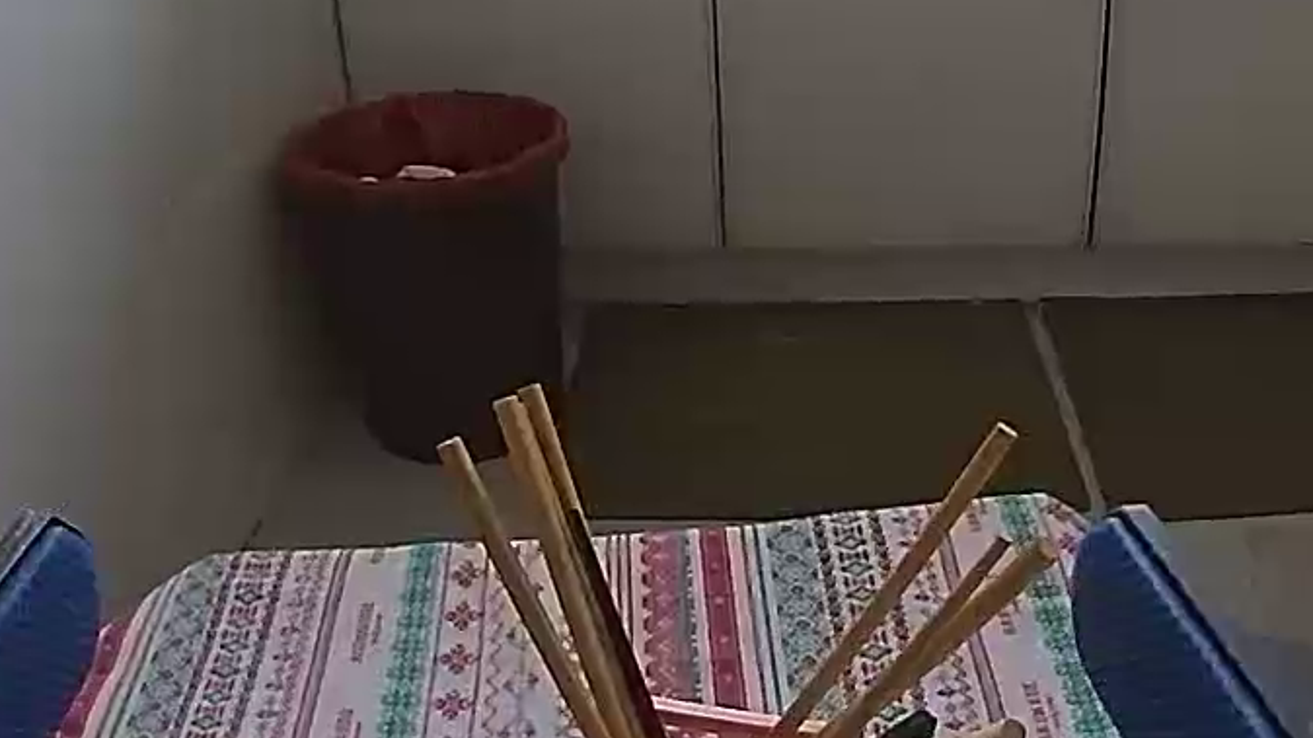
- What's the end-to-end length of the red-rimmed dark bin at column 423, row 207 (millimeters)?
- About 367mm.
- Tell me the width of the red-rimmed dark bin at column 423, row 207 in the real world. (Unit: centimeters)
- About 23.1cm.
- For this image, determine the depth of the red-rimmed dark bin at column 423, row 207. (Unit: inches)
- About 39.6in.
